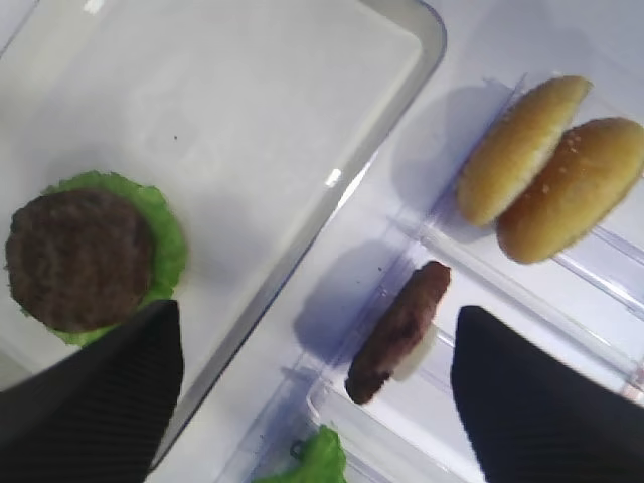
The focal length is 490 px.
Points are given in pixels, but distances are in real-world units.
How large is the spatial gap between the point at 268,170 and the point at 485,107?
0.504 ft

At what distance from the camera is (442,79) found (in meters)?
0.34

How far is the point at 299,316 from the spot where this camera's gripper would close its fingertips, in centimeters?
21.8

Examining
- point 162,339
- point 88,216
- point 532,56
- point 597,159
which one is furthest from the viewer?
point 532,56

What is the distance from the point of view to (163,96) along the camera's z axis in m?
0.35

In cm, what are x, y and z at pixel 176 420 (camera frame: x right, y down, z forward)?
(-10.1, 13.2, 33.7)

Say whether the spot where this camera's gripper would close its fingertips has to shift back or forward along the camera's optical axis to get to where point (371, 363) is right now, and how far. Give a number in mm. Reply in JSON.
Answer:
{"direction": "forward", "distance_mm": 122}

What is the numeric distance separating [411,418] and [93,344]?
27.6cm

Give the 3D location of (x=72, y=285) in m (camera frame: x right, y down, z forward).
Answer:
(-0.156, 0.037, 0.306)

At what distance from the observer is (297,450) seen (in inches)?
12.96

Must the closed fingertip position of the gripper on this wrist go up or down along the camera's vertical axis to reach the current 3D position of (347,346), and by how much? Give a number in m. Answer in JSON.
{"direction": "down", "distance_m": 0.056}

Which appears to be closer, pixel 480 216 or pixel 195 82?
pixel 480 216

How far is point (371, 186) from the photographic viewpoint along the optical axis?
1.106 ft

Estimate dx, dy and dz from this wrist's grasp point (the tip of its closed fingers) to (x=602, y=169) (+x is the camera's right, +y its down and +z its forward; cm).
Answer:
(13.1, -5.2, 11.1)

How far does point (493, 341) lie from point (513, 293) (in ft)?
0.81

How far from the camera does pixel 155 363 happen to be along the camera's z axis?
0.10 metres

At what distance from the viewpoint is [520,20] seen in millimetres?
333

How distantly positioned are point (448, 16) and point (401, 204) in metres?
0.13

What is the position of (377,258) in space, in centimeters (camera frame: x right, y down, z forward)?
(3.6, 2.2, 33.5)

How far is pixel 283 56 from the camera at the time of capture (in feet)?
1.13

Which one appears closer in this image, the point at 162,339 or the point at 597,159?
the point at 162,339

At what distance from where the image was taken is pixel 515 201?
256 mm

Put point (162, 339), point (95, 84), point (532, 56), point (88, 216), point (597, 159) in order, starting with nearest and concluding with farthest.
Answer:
point (162, 339)
point (597, 159)
point (88, 216)
point (532, 56)
point (95, 84)

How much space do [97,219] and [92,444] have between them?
0.26m

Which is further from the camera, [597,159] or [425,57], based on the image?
[425,57]

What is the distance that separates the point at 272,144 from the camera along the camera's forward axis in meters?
0.34

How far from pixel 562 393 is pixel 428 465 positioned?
279 mm
